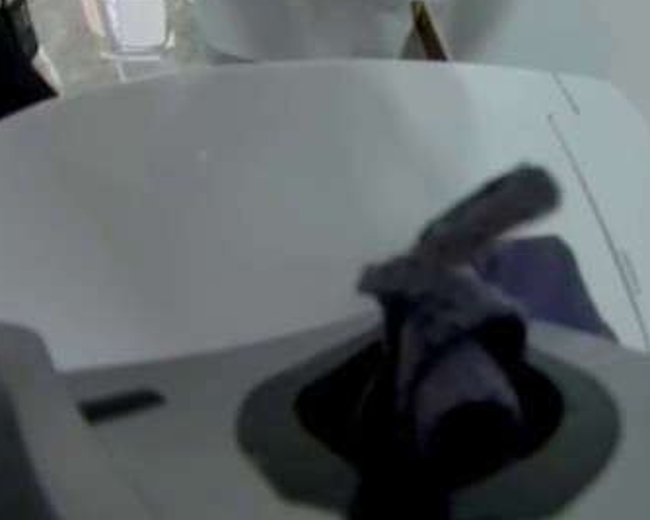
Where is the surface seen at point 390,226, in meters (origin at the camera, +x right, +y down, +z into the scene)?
(0.029, -0.014, 0.131)

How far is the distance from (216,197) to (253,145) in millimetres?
28

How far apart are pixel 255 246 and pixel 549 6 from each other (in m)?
0.69

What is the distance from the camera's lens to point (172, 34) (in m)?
0.67

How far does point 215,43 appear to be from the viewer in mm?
653

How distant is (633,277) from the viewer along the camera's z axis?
0.14 metres

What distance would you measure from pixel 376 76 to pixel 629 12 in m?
0.51

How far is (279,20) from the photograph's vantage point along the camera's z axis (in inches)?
21.97

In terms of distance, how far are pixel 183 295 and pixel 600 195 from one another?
0.826ft

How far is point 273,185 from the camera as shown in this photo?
128 mm

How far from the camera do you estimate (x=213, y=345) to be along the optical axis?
4.61 inches

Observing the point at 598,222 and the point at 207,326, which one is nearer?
the point at 207,326

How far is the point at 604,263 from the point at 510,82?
0.15 metres

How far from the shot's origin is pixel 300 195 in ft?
0.42

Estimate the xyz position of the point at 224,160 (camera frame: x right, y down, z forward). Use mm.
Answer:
(-45, -41, 128)

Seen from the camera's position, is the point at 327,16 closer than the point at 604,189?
No

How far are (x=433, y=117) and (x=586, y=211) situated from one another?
0.12m

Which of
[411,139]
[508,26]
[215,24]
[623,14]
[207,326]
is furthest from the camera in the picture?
[215,24]

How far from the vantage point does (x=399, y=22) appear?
548 millimetres

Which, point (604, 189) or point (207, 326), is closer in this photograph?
point (207, 326)

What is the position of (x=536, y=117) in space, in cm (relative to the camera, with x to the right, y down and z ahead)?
(14.6, -9.6, 15.3)

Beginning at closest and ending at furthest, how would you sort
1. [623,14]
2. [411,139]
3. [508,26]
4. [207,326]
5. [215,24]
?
[207,326]
[411,139]
[623,14]
[508,26]
[215,24]

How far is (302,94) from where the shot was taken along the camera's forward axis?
0.14 metres
